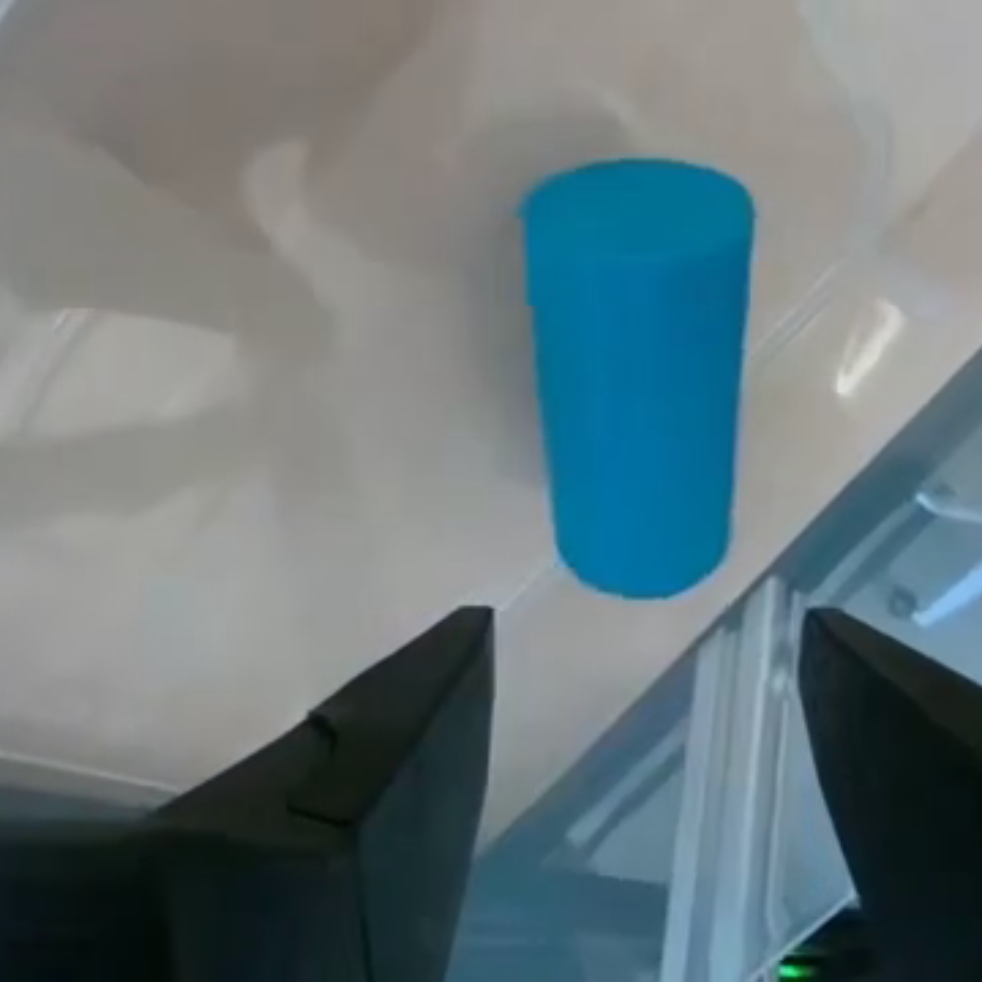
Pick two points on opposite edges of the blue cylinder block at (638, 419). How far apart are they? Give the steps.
Real size ≈ 7.6 cm
Opposite edges: (638, 159), (638, 598)
Size in pixels = 598 - 159 = 439 px
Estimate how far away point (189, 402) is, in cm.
13.5
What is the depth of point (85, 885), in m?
0.035
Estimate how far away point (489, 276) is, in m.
0.144
